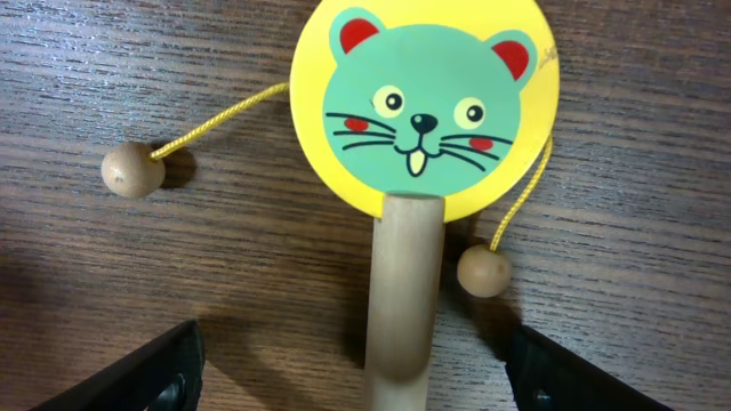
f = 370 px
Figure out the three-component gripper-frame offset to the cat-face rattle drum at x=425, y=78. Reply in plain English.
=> 12 mm right, 64 mm up and 1 mm forward, relative to the hand.
